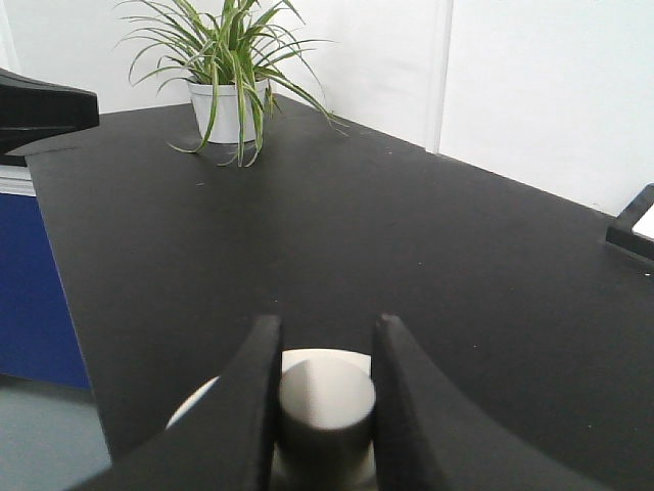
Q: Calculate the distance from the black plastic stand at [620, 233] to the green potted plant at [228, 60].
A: approx 31.0 inches
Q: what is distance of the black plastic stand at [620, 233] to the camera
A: The camera is 26.4 inches from the black plastic stand at [620, 233].
